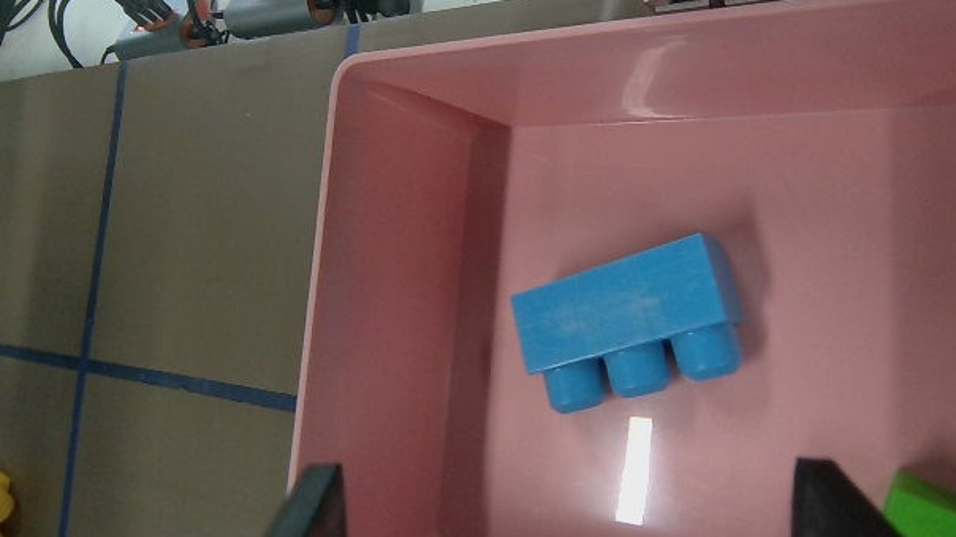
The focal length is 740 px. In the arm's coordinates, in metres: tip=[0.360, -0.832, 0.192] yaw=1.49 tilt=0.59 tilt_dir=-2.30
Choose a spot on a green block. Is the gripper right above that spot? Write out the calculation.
Green block: pixel (937, 520)
Spot straight below the gripper: (743, 426)
Offset right in the picture: about 0.070 m
Offset up in the picture: about -0.030 m
Picture right, in the arm's axes = (cos(yaw), sin(yaw)) = (cos(1.49), sin(1.49)) = (0.081, 0.997)
Picture up, in the arm's axes = (-sin(yaw), cos(yaw)) = (-0.997, 0.081)
Move = offset right * picture right + offset up * picture up = 0.070 * (0.081, 0.997) + (-0.030) * (-0.997, 0.081) = (0.036, 0.067) m
New position = tip + move = (0.360, -0.832) + (0.036, 0.067) = (0.396, -0.765) m
Distance to move = sqrt(0.036^2 + 0.067^2) = 0.076 m
Lined up (within 0.02 m)? 0.076 >= 0.02, so no
